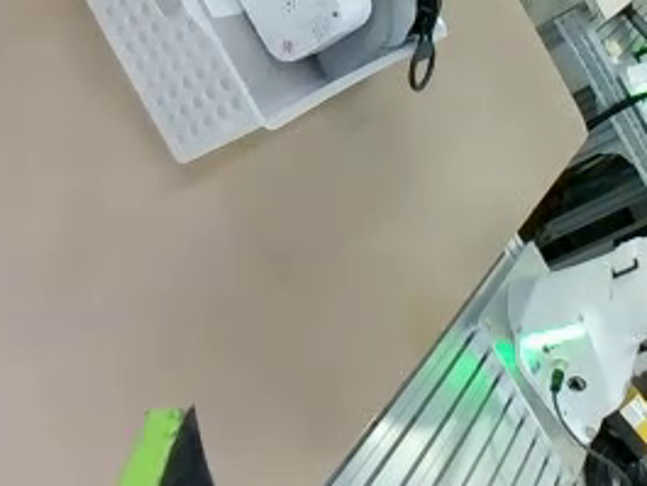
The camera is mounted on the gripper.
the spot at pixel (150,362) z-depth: 17.4 in
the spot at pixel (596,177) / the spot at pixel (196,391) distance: 79.7 in
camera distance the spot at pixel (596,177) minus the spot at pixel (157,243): 71.8 in
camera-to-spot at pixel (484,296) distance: 39.4 in
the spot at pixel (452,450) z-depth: 33.7 in
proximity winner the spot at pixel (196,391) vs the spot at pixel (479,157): the spot at pixel (196,391)
